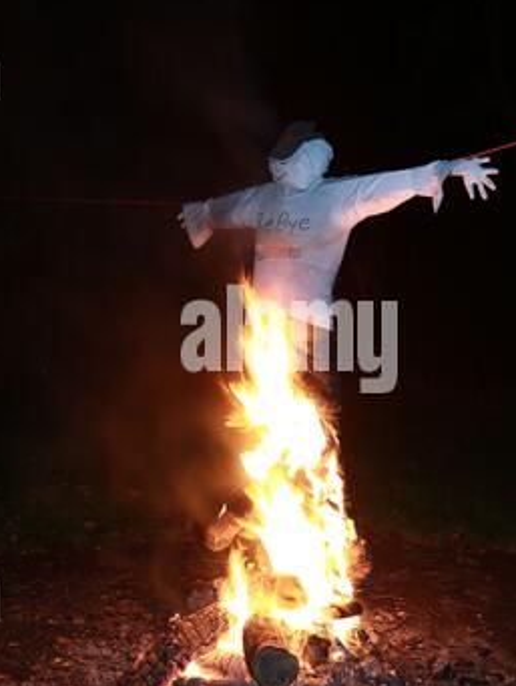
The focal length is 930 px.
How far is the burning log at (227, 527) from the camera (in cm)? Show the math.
Edges: (247, 499), (211, 552)
Actual span ≈ 39.0 cm
Apparent span = √((247 - 211)² + (552 - 499)²) = 64 px
Depth = focal length × actual span / apparent span = 930 × 39.0 / 64 = 566.7 cm
